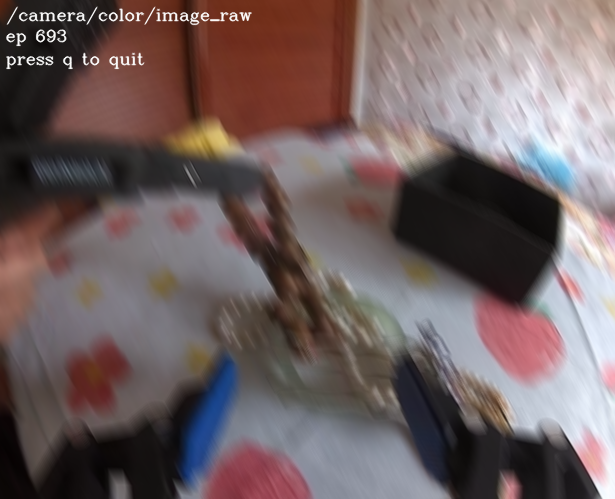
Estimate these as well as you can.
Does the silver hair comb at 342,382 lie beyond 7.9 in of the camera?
No.
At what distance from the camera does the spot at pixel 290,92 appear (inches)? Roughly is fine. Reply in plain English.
Relative to the camera, the spot at pixel 290,92 sits at a depth of 41 in.
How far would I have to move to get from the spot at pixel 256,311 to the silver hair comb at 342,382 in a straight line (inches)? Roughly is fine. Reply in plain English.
The distance separating the spot at pixel 256,311 and the silver hair comb at 342,382 is roughly 3 in.
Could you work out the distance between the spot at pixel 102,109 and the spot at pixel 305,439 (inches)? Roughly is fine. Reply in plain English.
The distance of the spot at pixel 102,109 from the spot at pixel 305,439 is about 34 in.
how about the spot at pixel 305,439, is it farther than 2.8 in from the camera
Yes.
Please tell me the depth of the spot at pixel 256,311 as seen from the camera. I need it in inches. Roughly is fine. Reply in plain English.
The scene depth at the spot at pixel 256,311 is 7 in.
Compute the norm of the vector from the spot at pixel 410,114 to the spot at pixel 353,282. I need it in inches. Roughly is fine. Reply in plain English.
The distance of the spot at pixel 410,114 from the spot at pixel 353,282 is about 85 in.
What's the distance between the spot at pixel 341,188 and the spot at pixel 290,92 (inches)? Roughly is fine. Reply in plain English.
The estimated distance from the spot at pixel 290,92 to the spot at pixel 341,188 is 36 in.
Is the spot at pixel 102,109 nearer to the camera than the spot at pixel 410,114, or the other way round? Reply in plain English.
For the spot at pixel 410,114 versus the spot at pixel 102,109, closer to the camera is the spot at pixel 102,109.
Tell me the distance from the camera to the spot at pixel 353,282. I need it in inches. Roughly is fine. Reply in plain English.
From the lens, the spot at pixel 353,282 is about 8 in away.
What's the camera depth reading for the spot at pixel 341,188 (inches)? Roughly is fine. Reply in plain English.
The photo places the spot at pixel 341,188 at a depth of 12 in.
